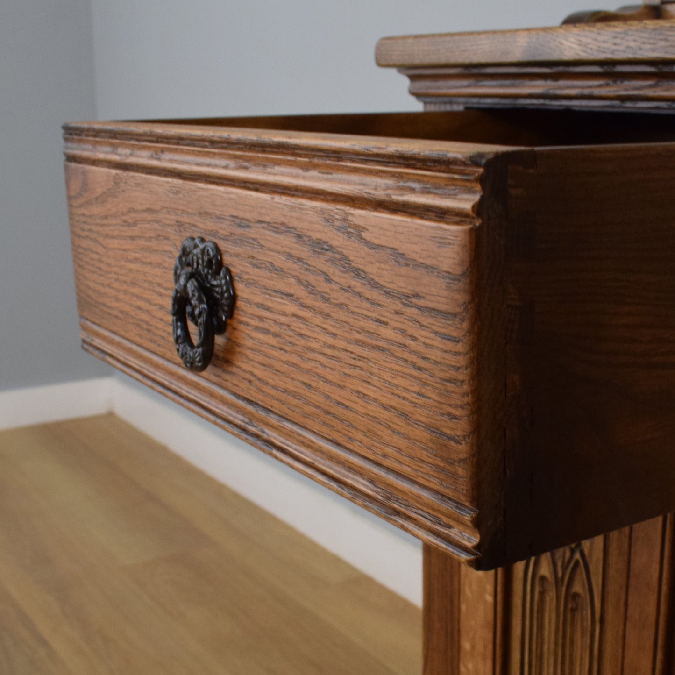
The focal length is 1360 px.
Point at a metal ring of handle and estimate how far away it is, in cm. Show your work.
Pixel: (200, 300)
Opposite edges: (196, 372), (202, 238)
Apparent size = √((202 - 196)² + (372 - 238)²) = 134 px
Actual size ≈ 6.3 cm
Distance = focal length · actual size / apparent size = 1360 · 6.3 / 134 = 63.9 cm
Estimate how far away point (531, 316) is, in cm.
49.3
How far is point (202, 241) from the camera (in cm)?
63.4
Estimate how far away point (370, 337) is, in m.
0.533
